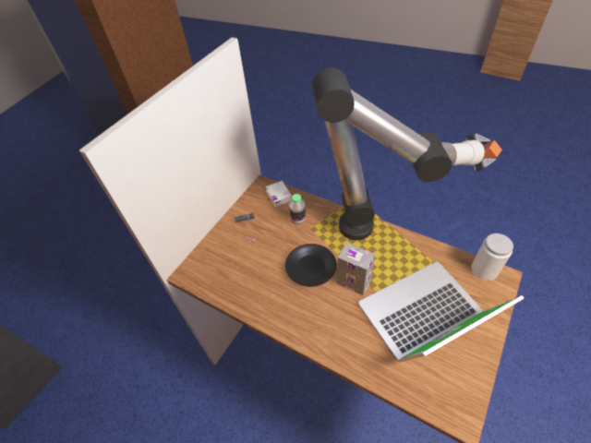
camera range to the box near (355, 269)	44.3 inches
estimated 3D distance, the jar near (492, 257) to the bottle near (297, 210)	24.3 inches
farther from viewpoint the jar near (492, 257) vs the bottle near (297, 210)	the bottle
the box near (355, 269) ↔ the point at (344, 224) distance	10.2 inches
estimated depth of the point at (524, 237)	88.1 inches
